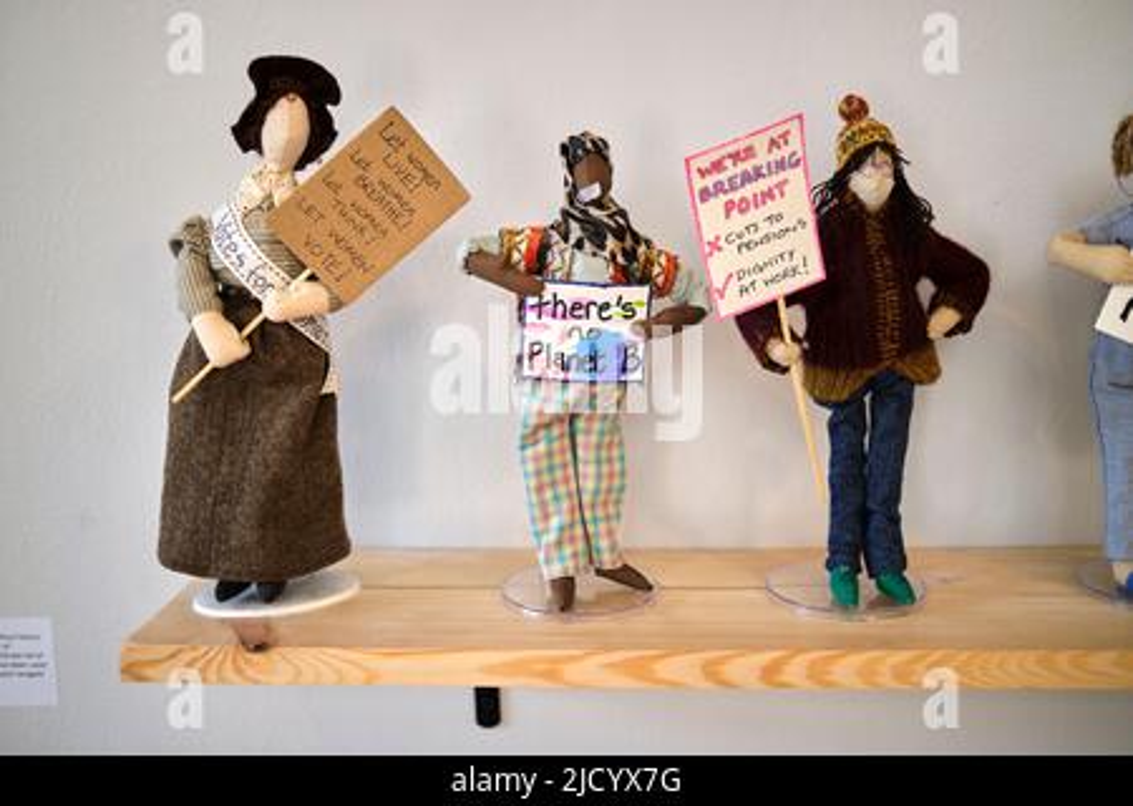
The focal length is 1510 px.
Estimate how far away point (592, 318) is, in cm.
89.4
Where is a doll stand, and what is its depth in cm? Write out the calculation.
Location: (285, 603)
Edge pixels: (195, 610), (361, 585)
Span in pixels = sqrt((361 - 195)^2 + (610 - 585)^2) = 168 px
Actual span ≈ 10.3 cm
Distance = focal length * actual span / span in pixels = 1510 * 10.3 / 168 = 92.6 cm
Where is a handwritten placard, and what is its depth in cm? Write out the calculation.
Location: (756, 217)
Edge pixels: (756, 132), (756, 306)
Span in pixels = 306 - 132 = 174 px
Actual span ≈ 10.3 cm
Distance = focal length * actual span / span in pixels = 1510 * 10.3 / 174 = 89.4 cm
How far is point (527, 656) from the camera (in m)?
0.858
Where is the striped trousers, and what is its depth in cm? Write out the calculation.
Location: (572, 484)
Edge pixels: (567, 406), (580, 573)
Span in pixels = sqrt((580 - 567)^2 + (573 - 406)^2) = 168 px
Actual span ≈ 10.1 cm
Distance = focal length * actual span / span in pixels = 1510 * 10.1 / 168 = 90.8 cm
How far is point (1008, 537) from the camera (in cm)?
103.7
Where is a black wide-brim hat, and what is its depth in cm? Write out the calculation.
Location: (283, 84)
Edge pixels: (248, 104), (341, 94)
Span in pixels = sqrt((341 - 248)^2 + (104 - 94)^2) = 94 px
Actual span ≈ 5.6 cm
Distance = focal length * actual span / span in pixels = 1510 * 5.6 / 94 = 90.0 cm
